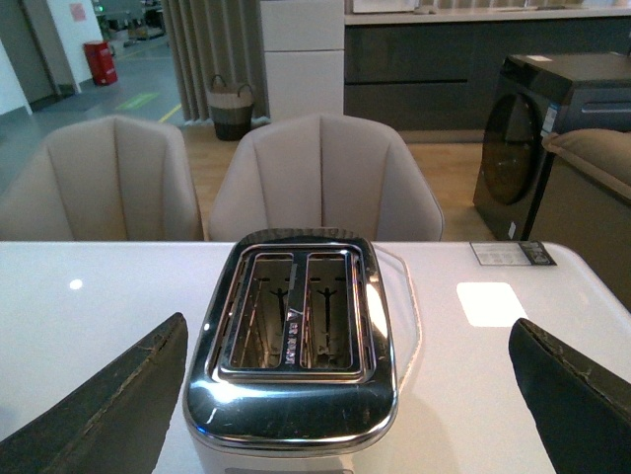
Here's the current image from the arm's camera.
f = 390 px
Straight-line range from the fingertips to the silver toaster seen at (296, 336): 0.22 m.
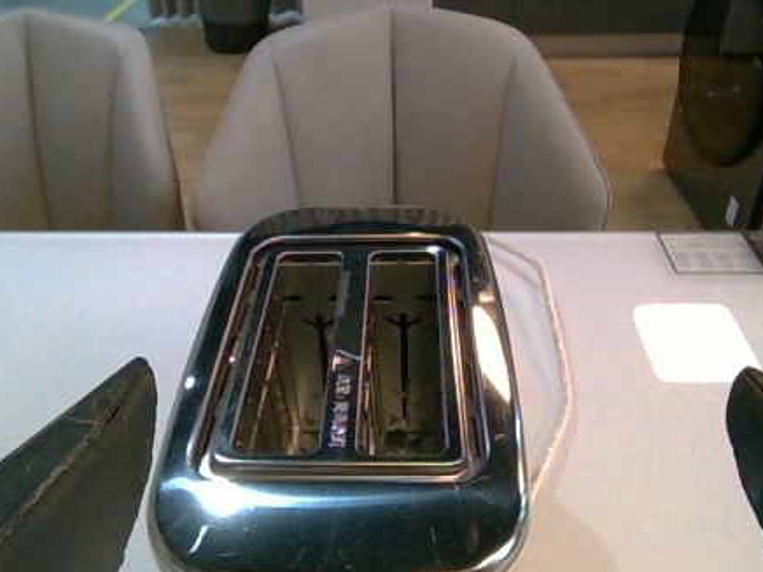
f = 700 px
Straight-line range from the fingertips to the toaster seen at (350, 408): 0.21 m.
